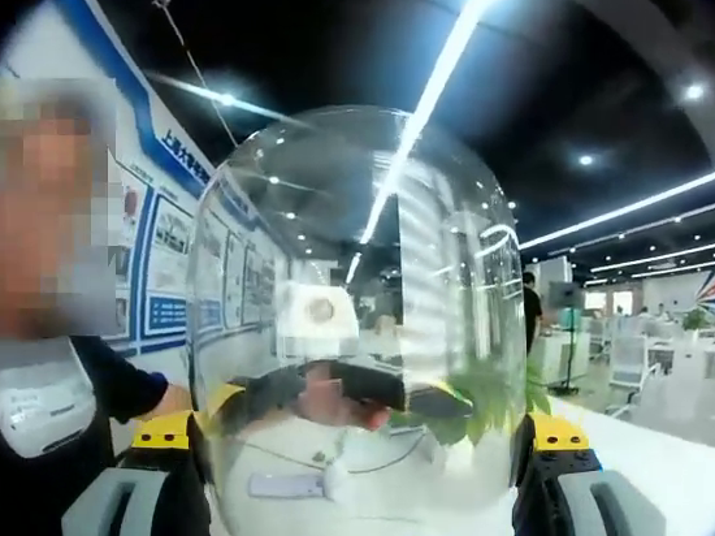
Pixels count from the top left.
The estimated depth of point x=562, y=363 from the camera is 2.9 m.
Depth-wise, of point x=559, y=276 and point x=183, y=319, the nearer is point x=183, y=319.
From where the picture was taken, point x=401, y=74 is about 1.8 m away.
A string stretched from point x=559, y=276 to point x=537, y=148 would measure 2.5 m.
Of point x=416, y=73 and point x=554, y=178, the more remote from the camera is point x=554, y=178.
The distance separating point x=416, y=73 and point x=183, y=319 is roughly 2.9 m.
